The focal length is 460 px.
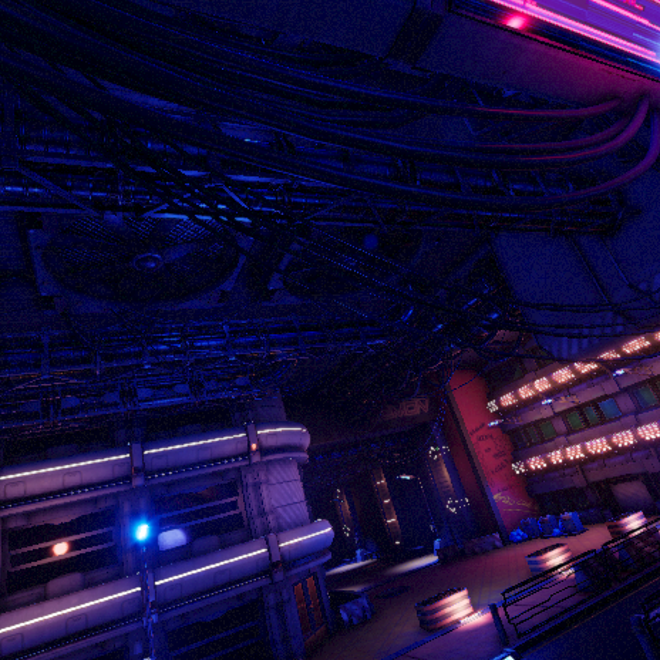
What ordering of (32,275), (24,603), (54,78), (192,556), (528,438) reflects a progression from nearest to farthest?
1. (54,78)
2. (32,275)
3. (24,603)
4. (192,556)
5. (528,438)

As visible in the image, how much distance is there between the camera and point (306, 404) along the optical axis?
1279 inches

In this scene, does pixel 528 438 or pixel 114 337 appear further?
pixel 528 438

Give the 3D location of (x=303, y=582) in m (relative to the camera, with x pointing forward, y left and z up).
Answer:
(21.18, 1.21, -11.31)

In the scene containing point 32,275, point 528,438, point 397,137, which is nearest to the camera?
point 397,137

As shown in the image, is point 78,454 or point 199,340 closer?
point 199,340

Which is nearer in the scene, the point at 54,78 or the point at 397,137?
the point at 54,78

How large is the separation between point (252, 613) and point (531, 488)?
2360 centimetres

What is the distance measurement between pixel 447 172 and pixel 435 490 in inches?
1258

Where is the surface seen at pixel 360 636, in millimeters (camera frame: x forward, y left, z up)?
(19908, -1257, -12800)

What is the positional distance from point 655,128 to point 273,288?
1046 centimetres

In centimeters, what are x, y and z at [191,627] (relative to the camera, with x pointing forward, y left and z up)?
(1786, 530, -1127)

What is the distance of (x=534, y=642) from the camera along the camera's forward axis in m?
14.4

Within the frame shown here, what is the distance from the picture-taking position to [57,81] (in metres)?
2.14

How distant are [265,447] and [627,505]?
916 inches

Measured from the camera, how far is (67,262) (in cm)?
1132

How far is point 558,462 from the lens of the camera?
31.9 m

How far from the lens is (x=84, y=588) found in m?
16.8

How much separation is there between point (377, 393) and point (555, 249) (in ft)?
53.1

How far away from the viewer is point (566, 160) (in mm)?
3744

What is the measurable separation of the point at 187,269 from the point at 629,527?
82.1ft

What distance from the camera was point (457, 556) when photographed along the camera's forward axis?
32.0 metres

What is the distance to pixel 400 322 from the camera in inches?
707
